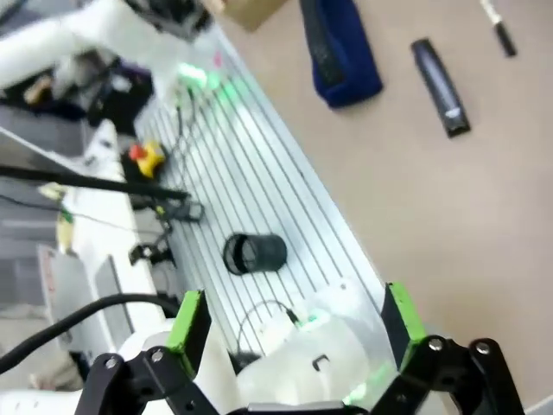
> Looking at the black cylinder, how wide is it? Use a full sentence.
The span of the black cylinder from edge to edge is 69 mm.
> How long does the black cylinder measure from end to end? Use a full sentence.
The maximum extent of the black cylinder is roughly 124 mm.
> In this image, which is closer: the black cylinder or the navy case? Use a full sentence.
In the comparison between the black cylinder and the navy case, the closer to the camera is the navy case.
